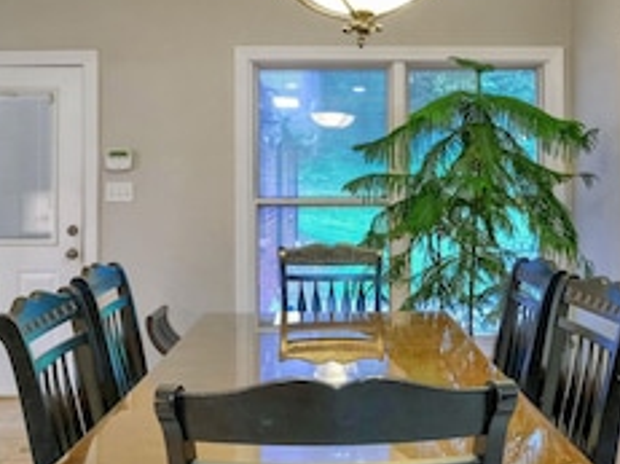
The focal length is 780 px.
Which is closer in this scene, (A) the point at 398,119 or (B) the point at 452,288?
(B) the point at 452,288

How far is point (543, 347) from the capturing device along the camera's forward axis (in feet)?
6.83

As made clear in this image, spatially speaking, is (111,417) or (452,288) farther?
(452,288)

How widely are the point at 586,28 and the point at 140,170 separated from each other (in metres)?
2.58

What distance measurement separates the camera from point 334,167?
4519 millimetres

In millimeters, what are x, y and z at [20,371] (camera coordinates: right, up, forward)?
(-557, -266, 1540)

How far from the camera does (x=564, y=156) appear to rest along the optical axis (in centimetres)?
397

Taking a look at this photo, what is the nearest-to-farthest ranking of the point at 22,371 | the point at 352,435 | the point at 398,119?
the point at 352,435, the point at 22,371, the point at 398,119

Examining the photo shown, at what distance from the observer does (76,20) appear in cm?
439

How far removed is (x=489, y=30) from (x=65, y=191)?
259 cm

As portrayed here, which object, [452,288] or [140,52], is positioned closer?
[452,288]

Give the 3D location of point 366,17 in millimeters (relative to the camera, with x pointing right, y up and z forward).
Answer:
(169, 636, 2254)

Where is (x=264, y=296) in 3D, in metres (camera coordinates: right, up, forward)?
(-0.26, -0.37, 4.58)

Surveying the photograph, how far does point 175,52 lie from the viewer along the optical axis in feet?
14.4

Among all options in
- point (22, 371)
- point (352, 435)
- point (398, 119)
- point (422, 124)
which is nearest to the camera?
point (352, 435)

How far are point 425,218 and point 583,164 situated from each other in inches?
43.3

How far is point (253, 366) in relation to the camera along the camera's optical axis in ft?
7.00

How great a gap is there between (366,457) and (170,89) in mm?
3339

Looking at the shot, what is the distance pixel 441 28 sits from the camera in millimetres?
4357

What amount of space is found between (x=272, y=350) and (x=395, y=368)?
17.7 inches

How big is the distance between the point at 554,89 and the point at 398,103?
89cm

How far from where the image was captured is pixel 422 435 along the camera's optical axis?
945 mm

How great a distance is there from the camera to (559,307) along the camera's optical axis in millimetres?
1996
